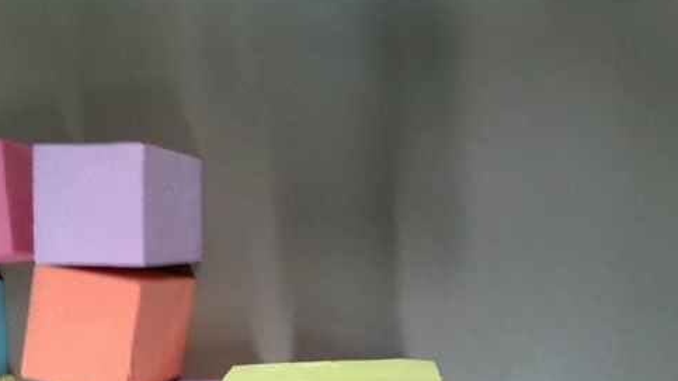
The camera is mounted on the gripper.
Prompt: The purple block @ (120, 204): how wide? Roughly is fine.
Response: approximately 58 mm

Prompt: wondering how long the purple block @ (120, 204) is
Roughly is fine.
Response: approximately 84 mm

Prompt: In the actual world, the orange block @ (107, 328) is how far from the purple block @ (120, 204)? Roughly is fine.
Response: approximately 60 mm

